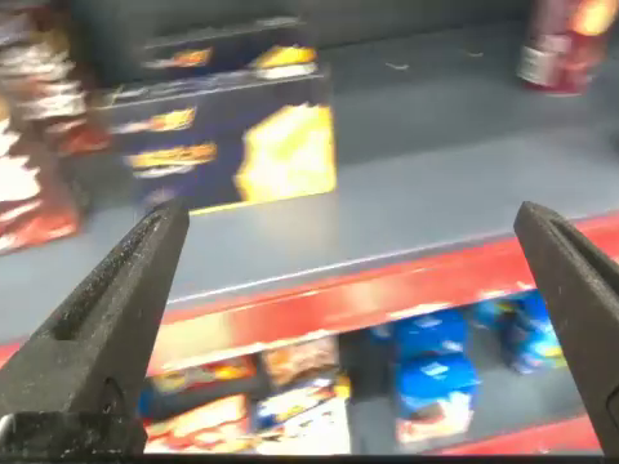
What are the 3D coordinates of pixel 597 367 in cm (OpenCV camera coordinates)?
(5.9, 2.8, 8.7)

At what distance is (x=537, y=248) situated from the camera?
0.365 ft

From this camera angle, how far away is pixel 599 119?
0.43 m

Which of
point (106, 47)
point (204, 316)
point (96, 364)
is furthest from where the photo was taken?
point (106, 47)

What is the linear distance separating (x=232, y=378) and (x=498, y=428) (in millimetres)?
395

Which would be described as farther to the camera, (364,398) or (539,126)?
(364,398)

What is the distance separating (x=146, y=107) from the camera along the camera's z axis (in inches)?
11.80

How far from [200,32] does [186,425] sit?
0.46 meters

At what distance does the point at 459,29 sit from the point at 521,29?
8.2 cm

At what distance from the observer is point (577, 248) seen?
101 mm

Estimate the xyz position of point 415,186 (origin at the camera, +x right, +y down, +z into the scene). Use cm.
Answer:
(9.2, -3.8, 37.0)

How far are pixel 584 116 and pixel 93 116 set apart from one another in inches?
19.31

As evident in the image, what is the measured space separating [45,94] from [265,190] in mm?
233

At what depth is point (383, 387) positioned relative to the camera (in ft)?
2.15

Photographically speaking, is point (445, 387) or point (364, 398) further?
point (364, 398)

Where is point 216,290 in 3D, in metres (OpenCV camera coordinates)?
(-0.065, 0.042, 0.303)

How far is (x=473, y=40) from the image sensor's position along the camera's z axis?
1.689 ft

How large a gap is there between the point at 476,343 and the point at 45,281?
0.61 metres

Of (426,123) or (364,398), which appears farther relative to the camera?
(364,398)

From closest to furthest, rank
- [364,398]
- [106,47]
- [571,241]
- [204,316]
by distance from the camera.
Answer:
1. [571,241]
2. [204,316]
3. [106,47]
4. [364,398]

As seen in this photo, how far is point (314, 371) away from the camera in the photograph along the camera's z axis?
63.5cm

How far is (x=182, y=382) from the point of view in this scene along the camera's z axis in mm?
650

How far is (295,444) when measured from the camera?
0.52m
